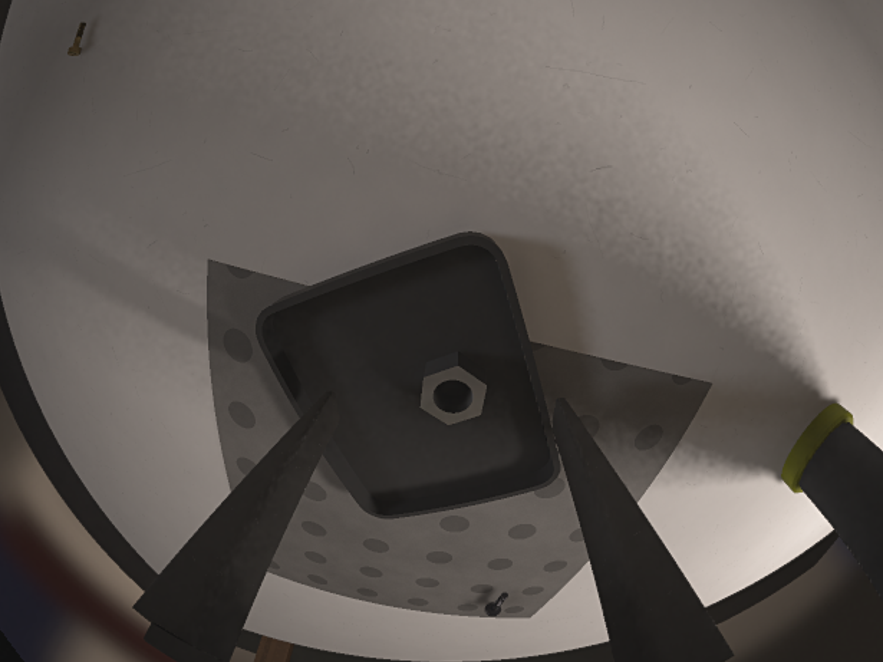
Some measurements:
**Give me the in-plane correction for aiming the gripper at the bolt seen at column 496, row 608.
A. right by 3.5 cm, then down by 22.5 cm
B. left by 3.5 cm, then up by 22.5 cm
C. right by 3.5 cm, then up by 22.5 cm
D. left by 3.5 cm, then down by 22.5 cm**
A.

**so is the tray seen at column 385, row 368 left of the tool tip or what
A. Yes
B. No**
A.

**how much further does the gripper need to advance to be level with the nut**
0.9 cm

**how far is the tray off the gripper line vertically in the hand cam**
Up by 1.2 cm

